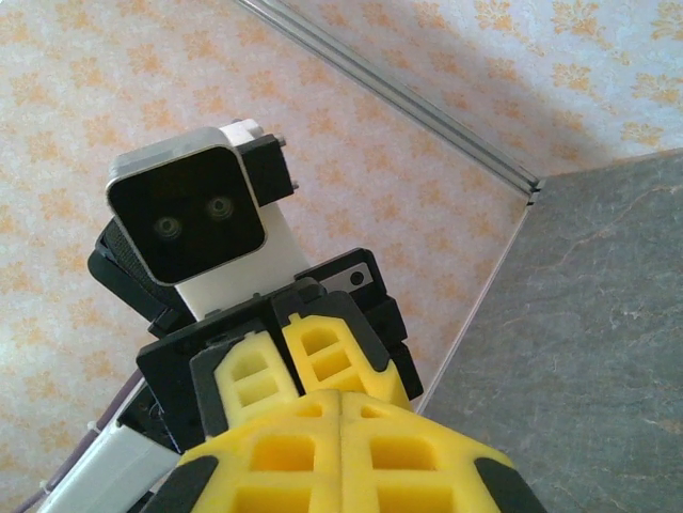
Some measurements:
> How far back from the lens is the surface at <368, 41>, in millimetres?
684 millimetres.
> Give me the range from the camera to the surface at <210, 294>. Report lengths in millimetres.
157 millimetres.
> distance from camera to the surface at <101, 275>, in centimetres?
23.3 centimetres.
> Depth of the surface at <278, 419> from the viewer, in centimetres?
7.6 centimetres.
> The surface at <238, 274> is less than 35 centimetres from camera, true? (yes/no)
Yes.
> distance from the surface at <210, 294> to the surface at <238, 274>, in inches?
0.5 inches.
